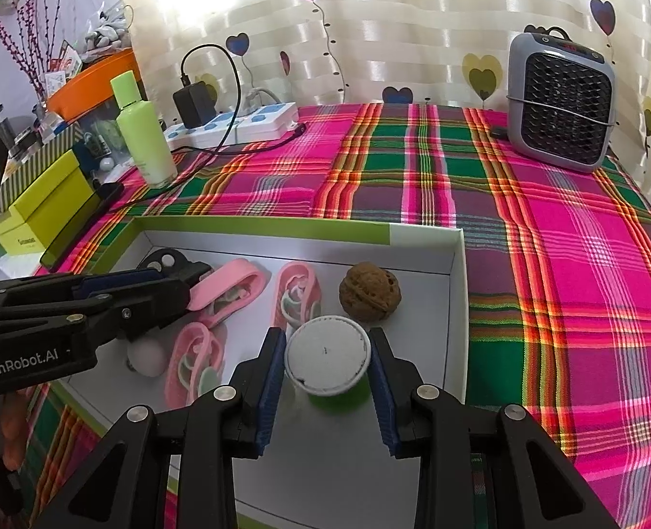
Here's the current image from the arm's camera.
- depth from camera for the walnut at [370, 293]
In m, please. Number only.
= 0.133
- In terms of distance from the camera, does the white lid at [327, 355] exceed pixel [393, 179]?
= No
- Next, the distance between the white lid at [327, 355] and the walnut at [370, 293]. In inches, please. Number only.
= 1.6
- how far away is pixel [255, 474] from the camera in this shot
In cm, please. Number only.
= 10.5
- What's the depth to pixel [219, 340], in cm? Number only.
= 15.7
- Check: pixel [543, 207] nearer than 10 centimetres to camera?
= No
